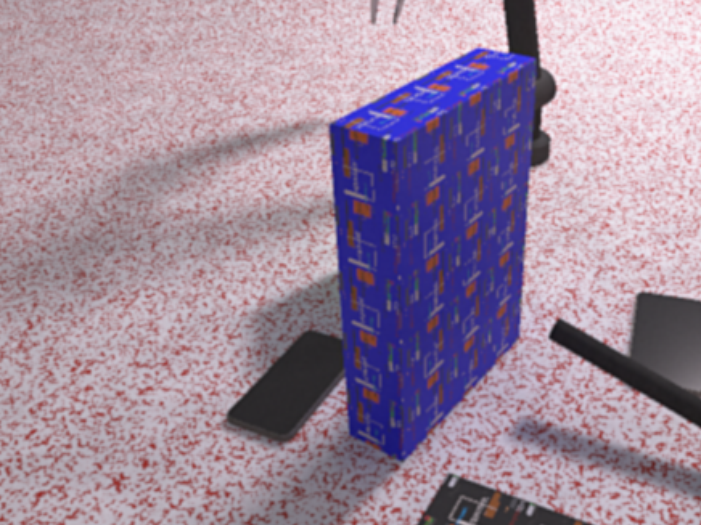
The phone at [671, 339] and the box at [431, 241] differ in depth, and the closer of them is the box.
The camera sees point [94, 159] at a depth of 1.249 metres.
Of point [438, 384] and point [323, 105], the camera is farther from point [323, 105].
The distance of the box at [431, 241] from point [438, 384] is about 0.147 metres.
From where the picture was taken, point [436, 127] is about 0.588 metres away.
Measured from the camera, point [58, 103] is 1.448 metres away.
Point [12, 195] has a depth from the camera of 1.164 metres.
Measured from the camera, point [536, 522] is 0.616 metres away.
